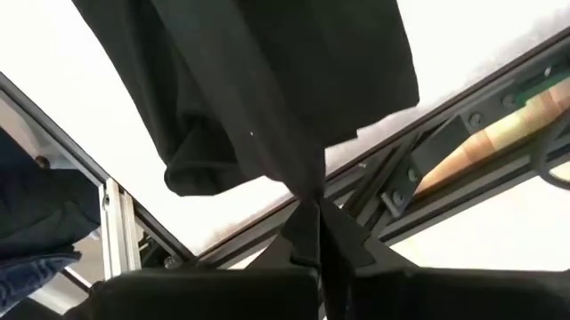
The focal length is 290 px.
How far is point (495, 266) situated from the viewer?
0.826 feet

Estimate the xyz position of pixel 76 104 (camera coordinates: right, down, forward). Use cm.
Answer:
(-17.5, -4.8, 23.8)

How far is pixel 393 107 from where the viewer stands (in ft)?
0.677

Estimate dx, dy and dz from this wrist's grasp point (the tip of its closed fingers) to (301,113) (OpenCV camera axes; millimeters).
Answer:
(1, -54, 100)

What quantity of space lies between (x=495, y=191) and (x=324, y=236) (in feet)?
0.628

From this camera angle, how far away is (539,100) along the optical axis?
7.55 inches

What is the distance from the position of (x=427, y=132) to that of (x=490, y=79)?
5.2 cm

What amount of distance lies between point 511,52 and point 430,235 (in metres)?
0.150

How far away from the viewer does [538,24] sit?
177mm

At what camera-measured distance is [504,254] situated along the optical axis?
9.70 inches

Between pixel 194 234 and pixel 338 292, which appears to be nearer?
pixel 338 292

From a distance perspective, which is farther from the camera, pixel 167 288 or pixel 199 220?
pixel 199 220

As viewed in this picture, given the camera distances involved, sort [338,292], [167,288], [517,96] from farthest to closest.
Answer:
1. [517,96]
2. [338,292]
3. [167,288]

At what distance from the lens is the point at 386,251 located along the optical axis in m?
0.066

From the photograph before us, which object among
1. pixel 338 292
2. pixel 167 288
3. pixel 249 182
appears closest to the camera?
pixel 167 288

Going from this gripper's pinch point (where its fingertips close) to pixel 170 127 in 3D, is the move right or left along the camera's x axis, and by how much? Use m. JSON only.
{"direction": "left", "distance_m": 0.099}

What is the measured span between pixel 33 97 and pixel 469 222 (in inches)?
14.97

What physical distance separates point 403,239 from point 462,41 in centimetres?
15.2

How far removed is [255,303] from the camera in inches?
1.35

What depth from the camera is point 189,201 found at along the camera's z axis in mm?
266

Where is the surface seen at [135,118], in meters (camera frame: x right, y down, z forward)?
(-0.124, -0.036, 0.237)

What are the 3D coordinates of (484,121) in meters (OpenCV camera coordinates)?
(0.129, -0.026, 0.186)

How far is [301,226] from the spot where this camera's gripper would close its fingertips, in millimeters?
31

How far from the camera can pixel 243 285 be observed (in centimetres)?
3.4

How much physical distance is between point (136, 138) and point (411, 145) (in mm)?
218

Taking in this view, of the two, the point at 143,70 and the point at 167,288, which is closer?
the point at 167,288

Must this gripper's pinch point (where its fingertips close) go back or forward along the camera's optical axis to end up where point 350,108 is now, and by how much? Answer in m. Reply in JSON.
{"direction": "forward", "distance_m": 0.099}
